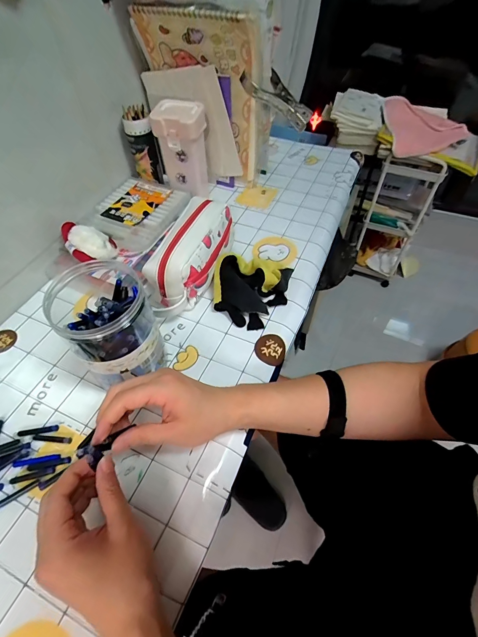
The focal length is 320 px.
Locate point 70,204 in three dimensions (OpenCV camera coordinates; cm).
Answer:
(-29.8, -20.2, 56.6)

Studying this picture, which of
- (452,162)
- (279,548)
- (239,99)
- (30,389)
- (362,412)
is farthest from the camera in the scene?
(452,162)

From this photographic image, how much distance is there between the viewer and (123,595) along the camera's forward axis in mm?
246

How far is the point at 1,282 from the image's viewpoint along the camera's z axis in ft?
1.64

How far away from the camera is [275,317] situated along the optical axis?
49.8 cm

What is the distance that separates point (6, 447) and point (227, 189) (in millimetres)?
611

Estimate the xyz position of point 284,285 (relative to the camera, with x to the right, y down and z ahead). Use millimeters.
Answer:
(72, -53, 511)

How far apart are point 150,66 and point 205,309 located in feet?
1.54

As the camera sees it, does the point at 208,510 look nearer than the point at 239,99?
Yes

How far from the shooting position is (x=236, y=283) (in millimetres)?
504

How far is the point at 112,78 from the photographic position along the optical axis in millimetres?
543

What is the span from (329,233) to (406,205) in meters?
0.95

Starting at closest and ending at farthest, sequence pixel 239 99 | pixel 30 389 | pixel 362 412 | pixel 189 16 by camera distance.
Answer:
pixel 362 412 < pixel 30 389 < pixel 189 16 < pixel 239 99

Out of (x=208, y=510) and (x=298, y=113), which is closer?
(x=208, y=510)

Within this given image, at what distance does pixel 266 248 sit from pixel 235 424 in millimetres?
345

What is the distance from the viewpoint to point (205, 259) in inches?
18.80

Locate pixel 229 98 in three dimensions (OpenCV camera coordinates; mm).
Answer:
(-16, -393, 571)

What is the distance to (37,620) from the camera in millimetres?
291

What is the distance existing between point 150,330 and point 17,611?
0.939 feet

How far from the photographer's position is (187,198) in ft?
2.01

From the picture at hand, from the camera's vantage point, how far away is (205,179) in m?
0.67

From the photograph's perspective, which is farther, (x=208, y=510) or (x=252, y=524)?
(x=252, y=524)

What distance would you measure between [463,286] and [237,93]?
1.55 m
